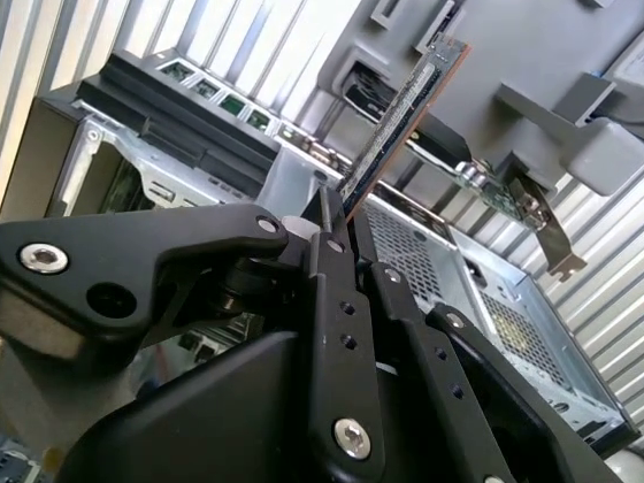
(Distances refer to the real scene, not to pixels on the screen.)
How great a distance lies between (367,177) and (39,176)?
14.9 centimetres

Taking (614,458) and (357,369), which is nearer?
(357,369)

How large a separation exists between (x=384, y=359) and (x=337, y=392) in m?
0.033

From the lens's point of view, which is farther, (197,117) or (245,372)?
(197,117)

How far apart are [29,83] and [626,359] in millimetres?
591

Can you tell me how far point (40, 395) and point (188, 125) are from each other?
172 millimetres

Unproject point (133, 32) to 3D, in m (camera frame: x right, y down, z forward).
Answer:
(-0.135, -0.150, 0.320)

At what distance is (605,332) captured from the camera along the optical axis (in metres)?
0.442

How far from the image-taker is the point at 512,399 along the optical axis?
9.7 cm

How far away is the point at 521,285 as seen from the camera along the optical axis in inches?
15.78

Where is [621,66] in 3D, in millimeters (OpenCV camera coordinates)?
(203, -119, 305)

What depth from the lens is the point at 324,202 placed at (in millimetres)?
144

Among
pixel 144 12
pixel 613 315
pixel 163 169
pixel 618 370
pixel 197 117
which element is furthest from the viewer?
pixel 618 370

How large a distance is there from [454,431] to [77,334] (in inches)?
2.26

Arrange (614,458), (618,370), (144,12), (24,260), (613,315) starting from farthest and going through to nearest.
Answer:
(614,458), (618,370), (613,315), (144,12), (24,260)

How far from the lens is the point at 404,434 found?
0.076 m

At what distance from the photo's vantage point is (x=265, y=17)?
0.314 meters

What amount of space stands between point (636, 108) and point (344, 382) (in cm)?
29.7

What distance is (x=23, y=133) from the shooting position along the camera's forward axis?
187 millimetres

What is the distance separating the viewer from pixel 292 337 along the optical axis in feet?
0.287

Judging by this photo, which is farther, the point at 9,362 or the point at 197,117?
the point at 197,117

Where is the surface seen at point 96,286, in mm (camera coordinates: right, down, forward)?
(-33, 7, 66)

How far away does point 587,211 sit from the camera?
1.252 ft
